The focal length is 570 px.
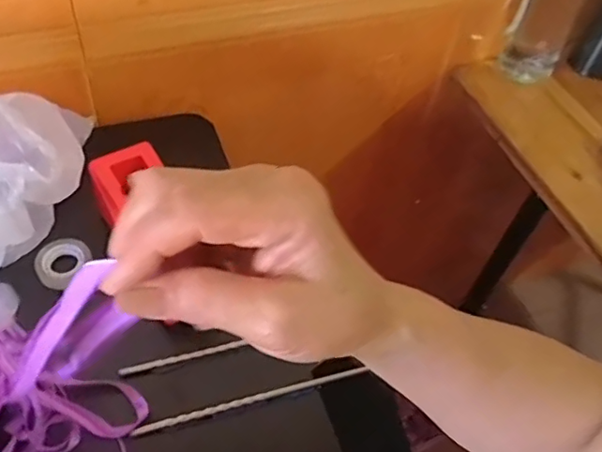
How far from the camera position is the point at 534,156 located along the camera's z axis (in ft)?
2.231

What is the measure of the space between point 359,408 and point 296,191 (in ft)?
0.825

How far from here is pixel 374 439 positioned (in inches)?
16.09

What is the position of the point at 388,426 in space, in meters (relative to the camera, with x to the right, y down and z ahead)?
(0.061, 0.143, 0.405)

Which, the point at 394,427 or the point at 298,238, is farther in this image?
the point at 394,427

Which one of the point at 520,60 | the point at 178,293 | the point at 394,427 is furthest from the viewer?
the point at 520,60

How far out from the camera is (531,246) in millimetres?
1454

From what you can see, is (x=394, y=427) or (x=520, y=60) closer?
(x=394, y=427)

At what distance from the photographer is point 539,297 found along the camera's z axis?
4.994 ft

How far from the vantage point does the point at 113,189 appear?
0.467 m

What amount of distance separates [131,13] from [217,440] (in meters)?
0.417

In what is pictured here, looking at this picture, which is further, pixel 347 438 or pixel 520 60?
pixel 520 60

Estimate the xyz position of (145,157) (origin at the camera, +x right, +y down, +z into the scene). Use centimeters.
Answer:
(-13.9, -6.1, 49.4)

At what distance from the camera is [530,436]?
1.087 feet

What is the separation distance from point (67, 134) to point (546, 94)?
59.2 cm

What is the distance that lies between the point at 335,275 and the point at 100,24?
0.450 m

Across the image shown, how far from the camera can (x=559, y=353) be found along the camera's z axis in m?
0.344

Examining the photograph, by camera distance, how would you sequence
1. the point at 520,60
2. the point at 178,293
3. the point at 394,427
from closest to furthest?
1. the point at 178,293
2. the point at 394,427
3. the point at 520,60

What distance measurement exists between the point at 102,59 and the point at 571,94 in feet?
1.903

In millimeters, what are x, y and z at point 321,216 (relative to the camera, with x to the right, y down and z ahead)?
(7, -3, 216)

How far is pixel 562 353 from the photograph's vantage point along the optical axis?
344 mm

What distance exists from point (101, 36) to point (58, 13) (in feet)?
0.151

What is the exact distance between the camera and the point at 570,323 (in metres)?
1.293
